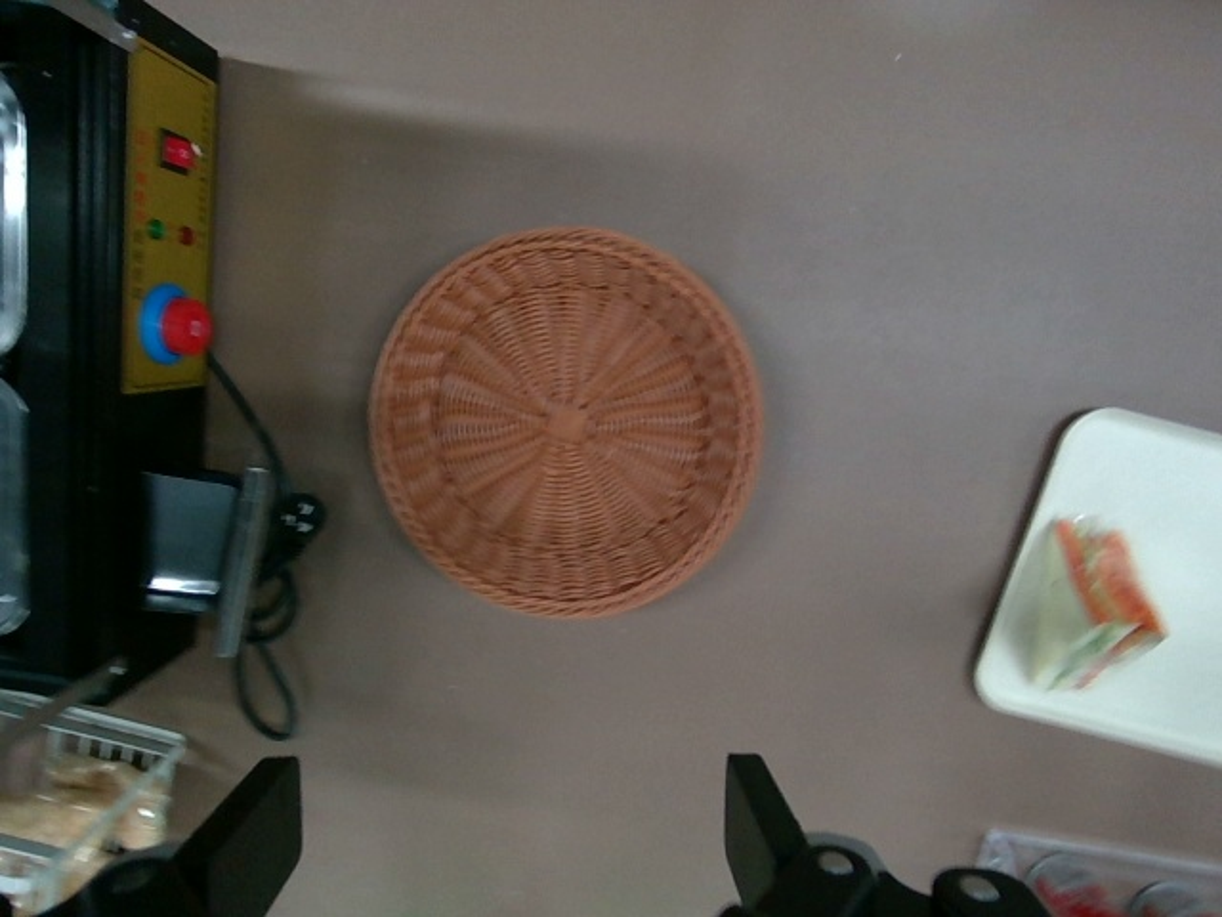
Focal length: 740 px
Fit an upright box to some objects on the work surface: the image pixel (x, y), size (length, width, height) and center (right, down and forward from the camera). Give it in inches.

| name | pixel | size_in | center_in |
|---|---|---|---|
| round brown wicker tray | [568, 421] | [11.1, 11.1, 2.1] | [-1.3, -0.9, 22.6] |

